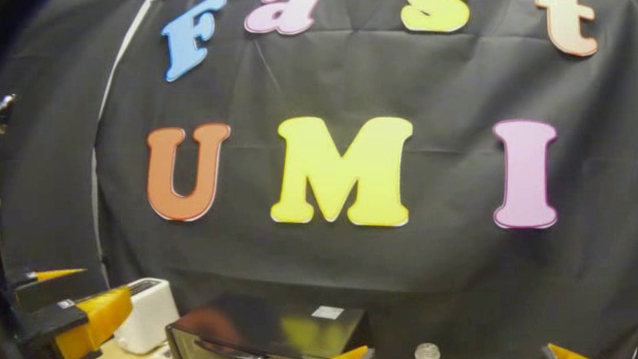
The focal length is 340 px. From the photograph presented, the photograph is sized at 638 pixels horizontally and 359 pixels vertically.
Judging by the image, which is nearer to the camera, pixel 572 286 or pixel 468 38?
pixel 572 286

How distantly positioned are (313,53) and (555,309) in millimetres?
1017

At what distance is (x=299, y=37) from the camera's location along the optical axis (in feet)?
2.910

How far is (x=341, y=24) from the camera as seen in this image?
86.9 cm

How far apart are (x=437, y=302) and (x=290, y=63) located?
82.2 centimetres

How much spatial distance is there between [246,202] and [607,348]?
3.609 feet

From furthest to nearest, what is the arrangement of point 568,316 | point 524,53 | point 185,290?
1. point 185,290
2. point 524,53
3. point 568,316

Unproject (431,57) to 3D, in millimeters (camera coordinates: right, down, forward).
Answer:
(261, -373, 788)

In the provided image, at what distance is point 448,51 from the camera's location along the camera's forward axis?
0.776 m

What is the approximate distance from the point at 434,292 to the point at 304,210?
399 millimetres

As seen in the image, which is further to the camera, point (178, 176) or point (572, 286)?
point (178, 176)

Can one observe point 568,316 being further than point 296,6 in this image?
No

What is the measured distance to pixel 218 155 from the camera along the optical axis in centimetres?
89.3

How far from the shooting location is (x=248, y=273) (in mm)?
841

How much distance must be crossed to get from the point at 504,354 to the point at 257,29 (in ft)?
4.111

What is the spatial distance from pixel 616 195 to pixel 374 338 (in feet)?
2.552

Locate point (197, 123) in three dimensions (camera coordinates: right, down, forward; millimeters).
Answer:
(-360, -184, 893)

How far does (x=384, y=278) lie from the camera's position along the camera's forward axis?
773mm

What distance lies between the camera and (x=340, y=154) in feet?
2.750

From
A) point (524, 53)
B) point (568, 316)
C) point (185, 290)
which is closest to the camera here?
point (568, 316)

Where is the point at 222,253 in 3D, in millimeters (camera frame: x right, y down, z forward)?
(-277, 208, 867)

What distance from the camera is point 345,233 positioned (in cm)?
81.4

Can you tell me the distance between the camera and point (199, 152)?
2.974ft
